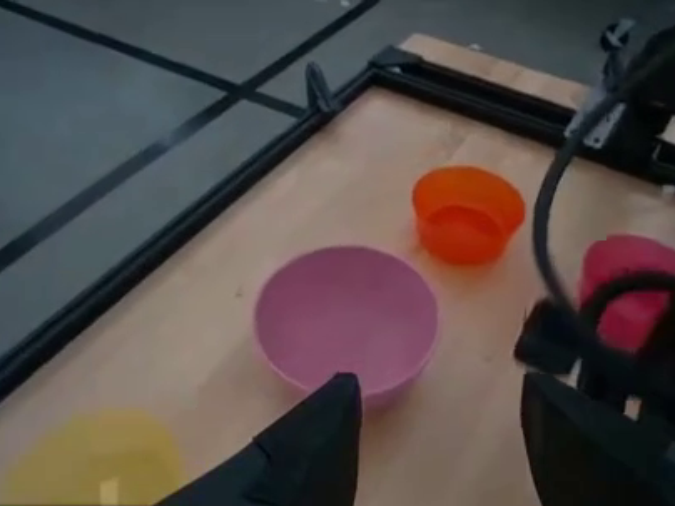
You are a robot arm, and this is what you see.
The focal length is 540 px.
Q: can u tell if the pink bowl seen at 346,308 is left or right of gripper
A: left
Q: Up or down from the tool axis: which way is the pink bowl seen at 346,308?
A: down
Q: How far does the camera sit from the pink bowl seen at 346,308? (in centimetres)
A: 49.0 centimeters
